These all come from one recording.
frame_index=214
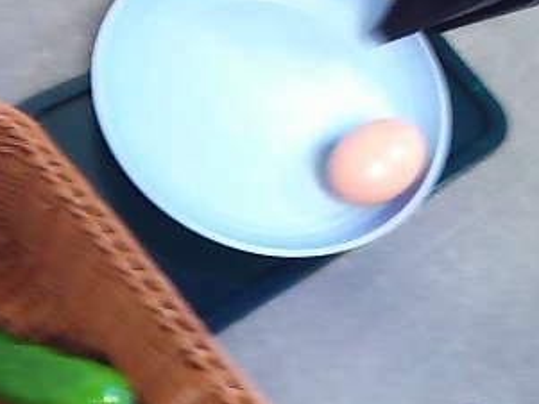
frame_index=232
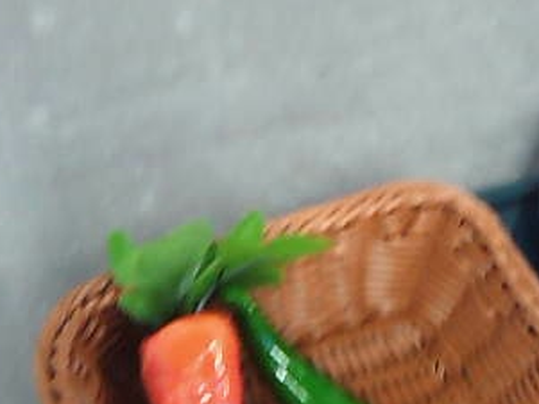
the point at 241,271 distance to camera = 32 centimetres
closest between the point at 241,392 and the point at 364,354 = the point at 241,392
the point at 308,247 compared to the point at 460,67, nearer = the point at 308,247
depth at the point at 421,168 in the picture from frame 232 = 44 centimetres
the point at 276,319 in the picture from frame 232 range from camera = 35 centimetres
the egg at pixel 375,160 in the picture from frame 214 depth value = 45 centimetres
